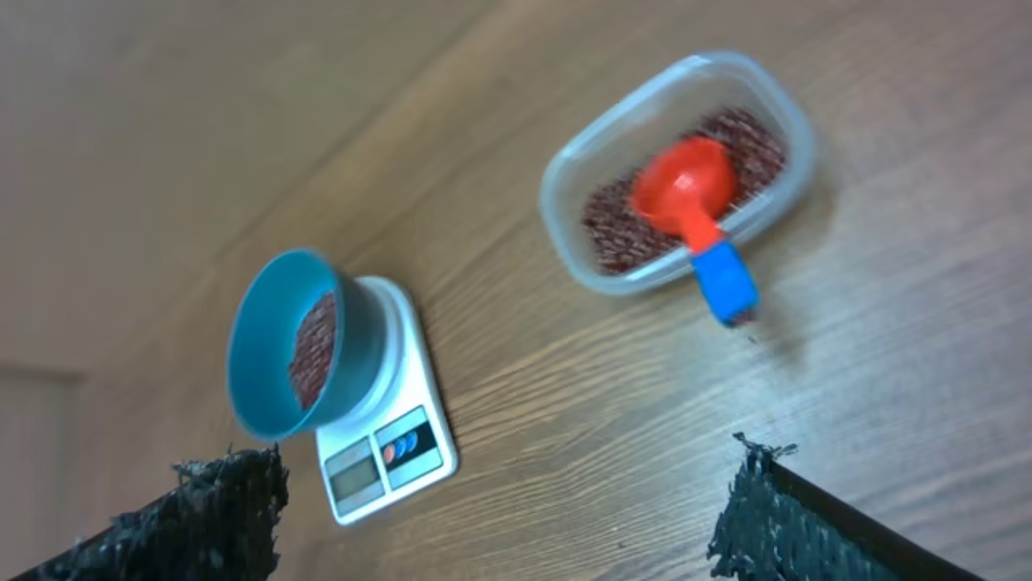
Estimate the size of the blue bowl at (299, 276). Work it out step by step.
True size ≈ 16.7 cm
Edges: (242, 425), (353, 280)
Apparent size = √((353 - 242)² + (425 - 280)²) = 183 px
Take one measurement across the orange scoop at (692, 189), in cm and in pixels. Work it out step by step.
True size ≈ 6.3 cm
Edges: (664, 231), (722, 146)
Apparent size = √((722 - 664)² + (231 - 146)²) = 103 px
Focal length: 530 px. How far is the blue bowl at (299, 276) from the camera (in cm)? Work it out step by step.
Depth = focal length · true size / apparent size = 530 · 16.7 / 183 = 48.4 cm
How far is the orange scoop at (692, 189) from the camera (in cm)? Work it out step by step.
Depth = focal length · true size / apparent size = 530 · 6.3 / 103 = 32.4 cm
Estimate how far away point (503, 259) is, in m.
0.47
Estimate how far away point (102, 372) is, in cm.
93.0
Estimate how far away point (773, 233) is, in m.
0.34
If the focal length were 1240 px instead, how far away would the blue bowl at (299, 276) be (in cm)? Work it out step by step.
Depth = focal length · true size / apparent size = 1240 · 16.7 / 183 = 113.2 cm
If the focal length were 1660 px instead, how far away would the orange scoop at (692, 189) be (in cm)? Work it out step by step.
Depth = focal length · true size / apparent size = 1660 · 6.3 / 103 = 101.5 cm
